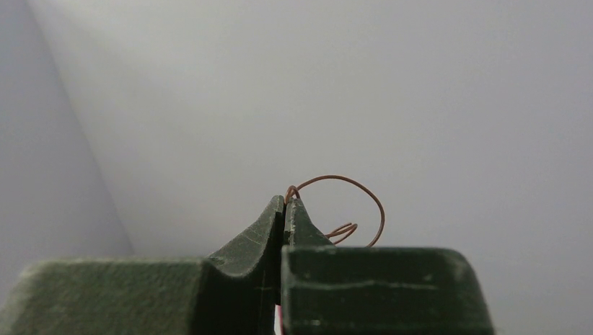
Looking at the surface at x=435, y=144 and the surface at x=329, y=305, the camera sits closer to the surface at x=329, y=305.
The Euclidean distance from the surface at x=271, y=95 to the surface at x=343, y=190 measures 23.4 centimetres.
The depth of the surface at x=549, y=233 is 52.7 centimetres.
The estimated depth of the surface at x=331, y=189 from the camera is 63.5 centimetres.
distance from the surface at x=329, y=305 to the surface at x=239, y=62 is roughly 60.4 centimetres
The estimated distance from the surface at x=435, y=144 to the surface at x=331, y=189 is 21.4 centimetres.
